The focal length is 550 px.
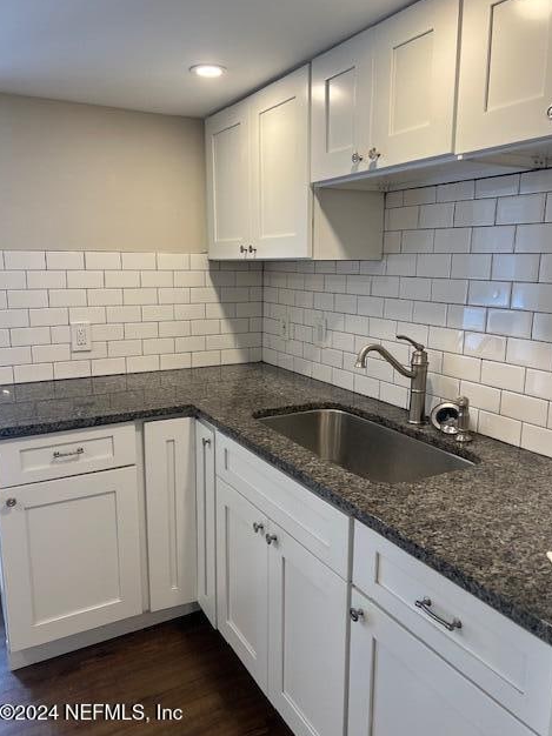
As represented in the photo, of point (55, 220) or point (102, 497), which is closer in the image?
point (102, 497)

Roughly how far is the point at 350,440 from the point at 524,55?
4.22ft

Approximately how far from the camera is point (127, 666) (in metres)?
1.98

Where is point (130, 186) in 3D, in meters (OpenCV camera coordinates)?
(-0.65, -0.81, 2.44)

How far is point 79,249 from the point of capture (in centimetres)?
236

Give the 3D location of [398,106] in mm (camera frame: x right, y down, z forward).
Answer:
(320, -685, 1435)

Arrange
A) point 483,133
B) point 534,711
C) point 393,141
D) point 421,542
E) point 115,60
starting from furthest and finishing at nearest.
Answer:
point 115,60 → point 393,141 → point 483,133 → point 421,542 → point 534,711

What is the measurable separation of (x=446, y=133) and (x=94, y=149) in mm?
1621

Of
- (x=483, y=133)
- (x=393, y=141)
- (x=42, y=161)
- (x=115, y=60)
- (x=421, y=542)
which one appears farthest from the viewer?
(x=42, y=161)

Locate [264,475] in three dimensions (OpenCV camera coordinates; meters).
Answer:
(-0.03, 0.31, 1.59)

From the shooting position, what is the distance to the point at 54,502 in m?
1.87

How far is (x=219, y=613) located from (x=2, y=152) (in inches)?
77.7

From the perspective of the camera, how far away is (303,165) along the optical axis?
73.4 inches

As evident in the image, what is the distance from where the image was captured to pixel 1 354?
7.41 ft

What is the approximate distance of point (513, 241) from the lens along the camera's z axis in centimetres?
151

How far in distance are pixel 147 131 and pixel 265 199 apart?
0.74m

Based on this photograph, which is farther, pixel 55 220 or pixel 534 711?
pixel 55 220

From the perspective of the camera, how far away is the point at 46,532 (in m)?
1.88

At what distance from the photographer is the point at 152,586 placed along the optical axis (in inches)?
82.9

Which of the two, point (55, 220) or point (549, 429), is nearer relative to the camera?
point (549, 429)

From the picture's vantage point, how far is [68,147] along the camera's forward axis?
90.2 inches

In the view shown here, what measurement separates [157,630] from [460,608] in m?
1.59

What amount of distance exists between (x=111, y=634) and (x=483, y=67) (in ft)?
7.27
